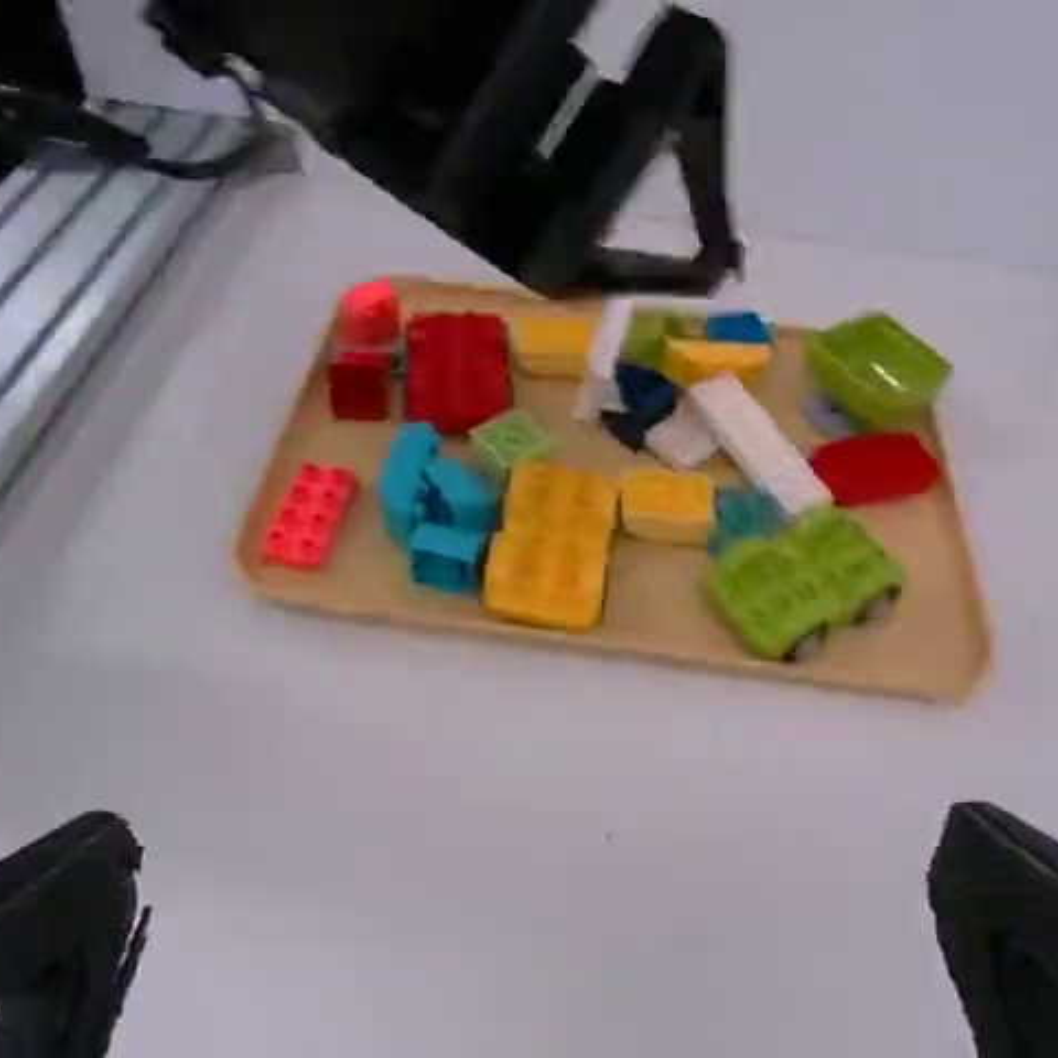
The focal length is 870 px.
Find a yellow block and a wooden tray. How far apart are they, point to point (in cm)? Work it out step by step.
Yellow block: at (666, 505), depth ≈ 45.1 cm
Wooden tray: at (931, 649), depth ≈ 43.2 cm
Difference in the image plane ≈ 14.9 cm
Depth difference = 45.1 - 43.2 = 1.9 cm
Distance = sqrt(difference in the image plane^2 + depth difference^2) = sqrt(14.9^2 + 1.9^2) = 15.0 cm
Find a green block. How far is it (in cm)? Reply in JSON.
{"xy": [510, 439], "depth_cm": 47.6}
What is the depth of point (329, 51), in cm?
17.9
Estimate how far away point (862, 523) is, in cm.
48.2
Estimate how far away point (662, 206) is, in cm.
66.9
